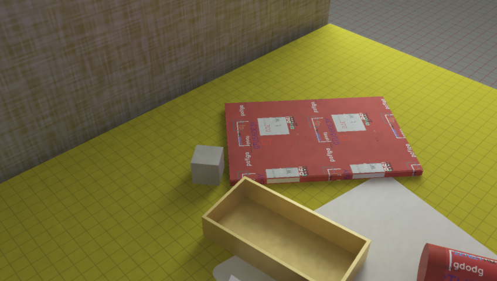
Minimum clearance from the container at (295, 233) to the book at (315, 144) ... 16 mm
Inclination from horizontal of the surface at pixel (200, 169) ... 90 degrees
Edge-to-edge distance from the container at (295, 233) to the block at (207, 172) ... 33 mm
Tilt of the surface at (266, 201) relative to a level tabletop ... 90 degrees
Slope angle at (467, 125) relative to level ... 0 degrees
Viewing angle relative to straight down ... 51 degrees
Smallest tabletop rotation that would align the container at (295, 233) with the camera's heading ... 54 degrees
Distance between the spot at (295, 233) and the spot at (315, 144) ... 144 mm
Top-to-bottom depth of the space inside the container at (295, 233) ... 27 mm
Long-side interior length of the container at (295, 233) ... 146 mm
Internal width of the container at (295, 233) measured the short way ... 67 mm
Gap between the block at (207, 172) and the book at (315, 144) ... 6 mm
